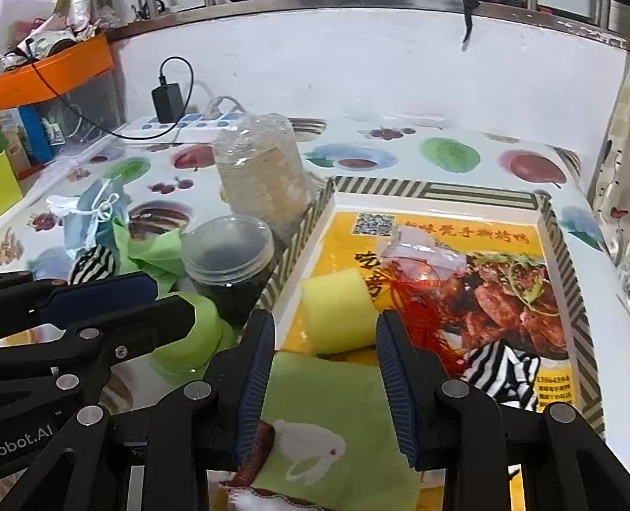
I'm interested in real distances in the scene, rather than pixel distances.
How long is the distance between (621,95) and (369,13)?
45.5 cm

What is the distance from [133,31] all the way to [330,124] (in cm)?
47.5

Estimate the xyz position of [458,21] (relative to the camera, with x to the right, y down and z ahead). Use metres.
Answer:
(0.221, -0.356, 0.443)

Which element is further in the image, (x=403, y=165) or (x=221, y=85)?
(x=221, y=85)

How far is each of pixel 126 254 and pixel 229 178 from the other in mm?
116

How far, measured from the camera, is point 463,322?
0.25 metres

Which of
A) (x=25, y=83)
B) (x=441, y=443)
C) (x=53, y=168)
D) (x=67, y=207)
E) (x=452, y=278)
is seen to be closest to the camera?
(x=441, y=443)

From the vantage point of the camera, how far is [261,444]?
179mm

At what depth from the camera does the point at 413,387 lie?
3.27 inches

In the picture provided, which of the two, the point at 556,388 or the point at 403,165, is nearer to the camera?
the point at 556,388

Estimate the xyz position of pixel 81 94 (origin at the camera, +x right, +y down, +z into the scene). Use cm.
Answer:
(-47.8, -31.6, 57.6)

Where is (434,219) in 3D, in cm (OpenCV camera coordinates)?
(11.9, -3.5, 35.0)

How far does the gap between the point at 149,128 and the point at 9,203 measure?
300mm

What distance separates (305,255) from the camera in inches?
12.55

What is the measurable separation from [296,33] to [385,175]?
0.31 meters

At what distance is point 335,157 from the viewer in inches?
18.93

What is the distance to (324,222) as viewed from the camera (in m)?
0.36

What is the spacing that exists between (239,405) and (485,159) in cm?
47.3

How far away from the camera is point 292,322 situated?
0.28 meters

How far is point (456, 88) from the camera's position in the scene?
0.51 m

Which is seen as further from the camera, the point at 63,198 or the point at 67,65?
the point at 67,65

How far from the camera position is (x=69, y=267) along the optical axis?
340 mm

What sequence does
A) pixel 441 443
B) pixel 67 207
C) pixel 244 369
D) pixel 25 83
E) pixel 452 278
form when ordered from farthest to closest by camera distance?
pixel 25 83 > pixel 67 207 > pixel 452 278 > pixel 244 369 > pixel 441 443
